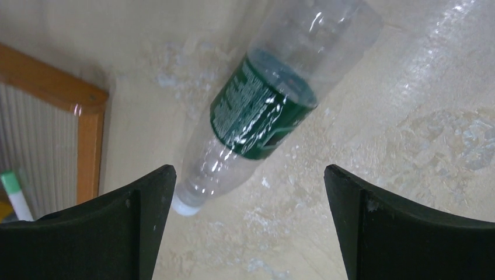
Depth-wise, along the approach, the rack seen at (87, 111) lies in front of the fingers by 0.08 m.
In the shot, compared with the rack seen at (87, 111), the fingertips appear lower.
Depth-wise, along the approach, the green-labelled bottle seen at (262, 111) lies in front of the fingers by 0.03 m.
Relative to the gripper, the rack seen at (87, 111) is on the left.
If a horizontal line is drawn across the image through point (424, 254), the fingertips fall above it.
